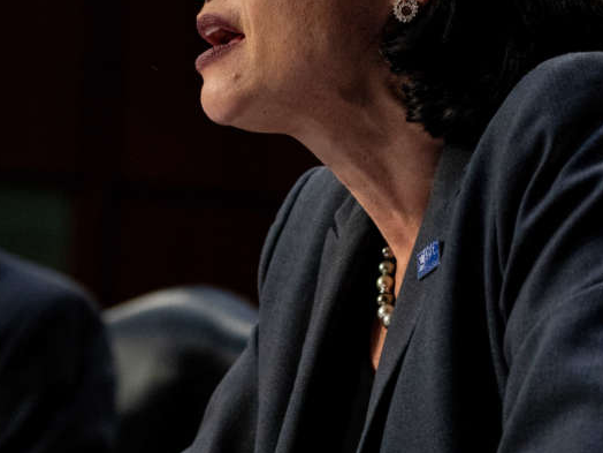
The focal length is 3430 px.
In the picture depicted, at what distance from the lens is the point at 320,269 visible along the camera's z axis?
3.83 metres

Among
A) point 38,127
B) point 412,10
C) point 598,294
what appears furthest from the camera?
point 38,127

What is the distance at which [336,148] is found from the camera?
366 centimetres

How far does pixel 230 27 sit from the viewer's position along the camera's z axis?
3744 mm

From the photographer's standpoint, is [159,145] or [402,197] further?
[159,145]

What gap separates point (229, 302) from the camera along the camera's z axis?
234 inches

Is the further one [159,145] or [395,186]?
[159,145]

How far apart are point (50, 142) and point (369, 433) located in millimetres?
9117

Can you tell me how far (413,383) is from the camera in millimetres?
3082

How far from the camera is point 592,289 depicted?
271cm

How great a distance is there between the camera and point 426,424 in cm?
301

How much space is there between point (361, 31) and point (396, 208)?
191mm

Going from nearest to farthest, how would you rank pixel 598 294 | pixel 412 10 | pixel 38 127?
1. pixel 598 294
2. pixel 412 10
3. pixel 38 127

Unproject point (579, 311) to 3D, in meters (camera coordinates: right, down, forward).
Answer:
(0.22, 0.07, 2.70)

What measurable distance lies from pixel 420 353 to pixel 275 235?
106 centimetres

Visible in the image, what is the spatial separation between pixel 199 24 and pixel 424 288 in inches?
28.9

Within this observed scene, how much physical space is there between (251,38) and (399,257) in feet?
0.93

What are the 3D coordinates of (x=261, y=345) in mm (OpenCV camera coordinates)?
(-45, 133, 3850)

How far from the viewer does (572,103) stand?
2.97 metres

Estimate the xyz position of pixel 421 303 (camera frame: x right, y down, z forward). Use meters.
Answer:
(0.11, 0.07, 3.20)

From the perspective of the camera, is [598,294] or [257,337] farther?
[257,337]

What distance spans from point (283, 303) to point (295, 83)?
0.33 m

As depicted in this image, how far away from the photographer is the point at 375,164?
366cm
